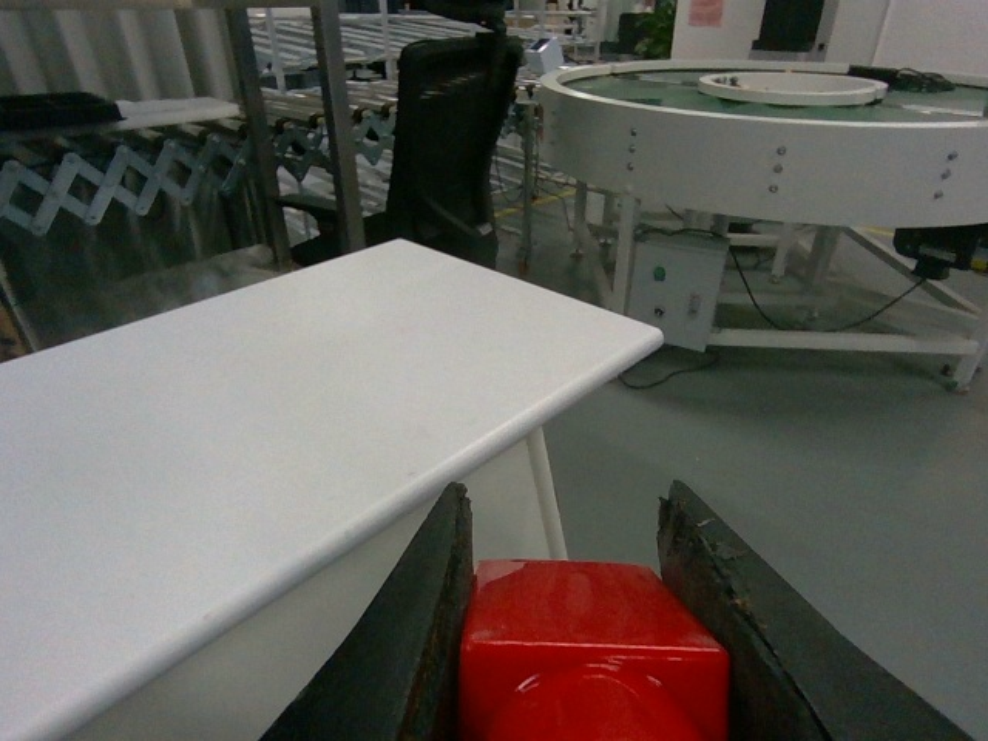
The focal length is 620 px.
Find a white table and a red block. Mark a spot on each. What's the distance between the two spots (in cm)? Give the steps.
White table: pixel (233, 448), depth ~ 54.7 cm
Red block: pixel (596, 649), depth ~ 7.3 cm
Offset in the image plane ~ 24.9 cm
Depth offset = 54.7 - 7.3 = 47.4 cm
Distance = sqrt(offset in the image plane**2 + depth offset**2) = sqrt(24.9**2 + 47.4**2) = 53.5 cm
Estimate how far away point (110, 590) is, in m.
0.416
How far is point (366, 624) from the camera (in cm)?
6.9
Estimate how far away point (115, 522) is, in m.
0.470
